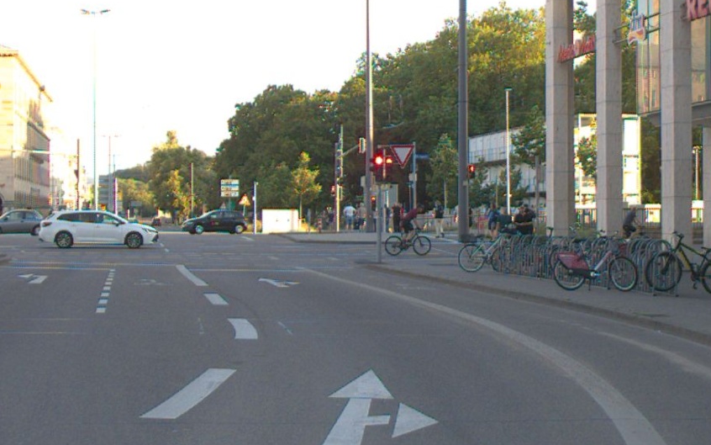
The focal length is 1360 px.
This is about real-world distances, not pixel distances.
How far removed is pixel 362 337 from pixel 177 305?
5.55m

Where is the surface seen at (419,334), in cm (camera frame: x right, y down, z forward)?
(76, 125, 1596)

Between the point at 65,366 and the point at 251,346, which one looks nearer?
the point at 65,366

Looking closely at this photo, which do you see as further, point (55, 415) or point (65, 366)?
point (65, 366)

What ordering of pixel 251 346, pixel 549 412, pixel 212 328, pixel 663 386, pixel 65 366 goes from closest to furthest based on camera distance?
pixel 549 412, pixel 663 386, pixel 65 366, pixel 251 346, pixel 212 328

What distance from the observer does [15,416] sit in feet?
30.0

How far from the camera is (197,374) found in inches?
460

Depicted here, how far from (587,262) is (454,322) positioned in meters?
9.02

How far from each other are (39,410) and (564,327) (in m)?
9.30

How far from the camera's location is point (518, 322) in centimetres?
1812

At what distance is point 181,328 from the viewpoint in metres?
16.2

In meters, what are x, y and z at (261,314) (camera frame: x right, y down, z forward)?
(-1.30, 1.21, 18.89)

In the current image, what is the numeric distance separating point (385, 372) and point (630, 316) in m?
8.05

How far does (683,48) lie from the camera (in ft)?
114

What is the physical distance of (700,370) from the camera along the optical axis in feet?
40.8

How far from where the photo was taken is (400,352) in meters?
13.8

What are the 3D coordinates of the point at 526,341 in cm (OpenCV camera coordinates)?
(193, 127, 1530)

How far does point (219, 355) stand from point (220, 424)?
170 inches

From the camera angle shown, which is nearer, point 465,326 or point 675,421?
point 675,421

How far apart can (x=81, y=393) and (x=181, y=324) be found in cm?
655

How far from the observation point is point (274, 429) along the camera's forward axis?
8691mm

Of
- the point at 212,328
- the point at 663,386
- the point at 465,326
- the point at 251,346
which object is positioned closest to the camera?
the point at 663,386

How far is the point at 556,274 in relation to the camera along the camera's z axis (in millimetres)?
26084
